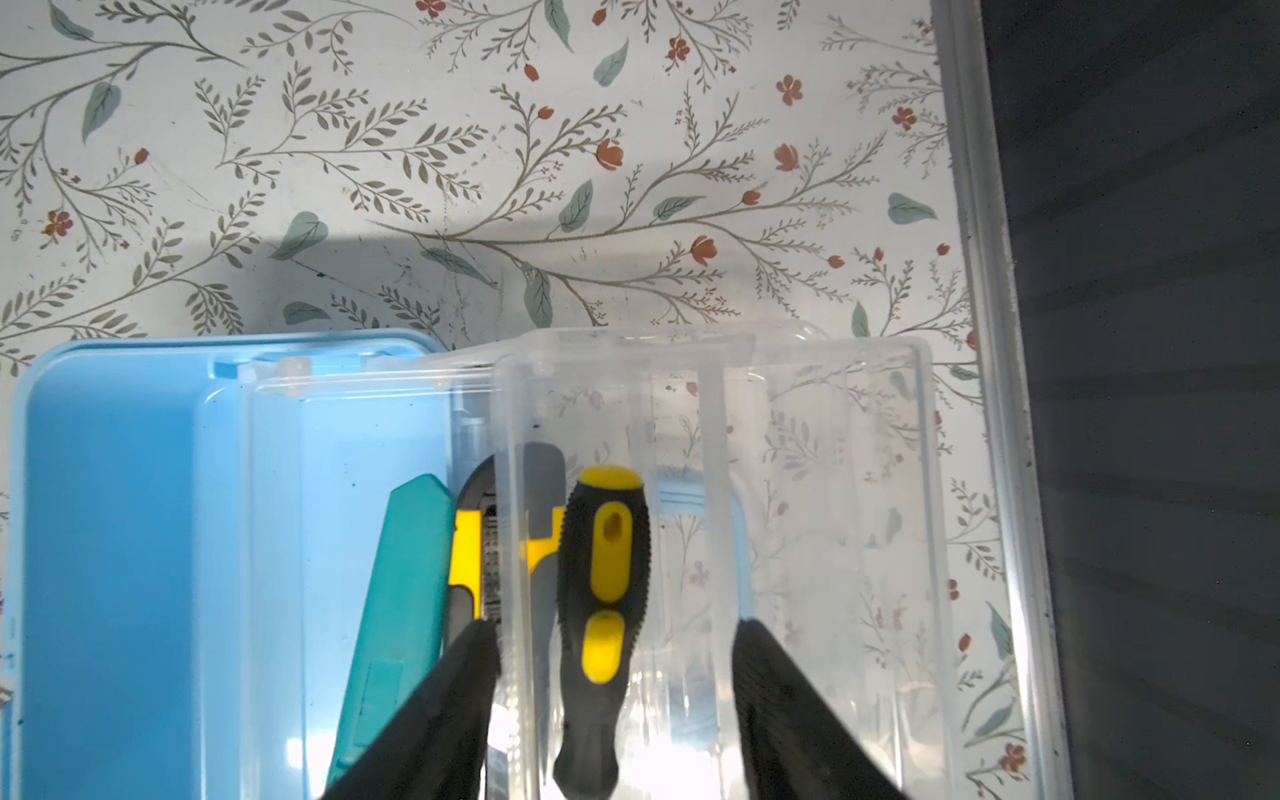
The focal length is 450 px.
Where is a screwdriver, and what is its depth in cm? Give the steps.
Position in the image: (605, 547)
Edge pixels: (561, 630), (636, 635)
Size in pixels = sqrt((636 - 561)**2 + (635 - 630)**2) = 75 px
Physical size ~ 2.0 cm
Distance = focal length * physical size / size in pixels = 450 * 2.0 / 75 = 12.0 cm
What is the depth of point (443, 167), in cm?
25.0
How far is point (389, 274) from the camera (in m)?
0.24
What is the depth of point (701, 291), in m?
0.26
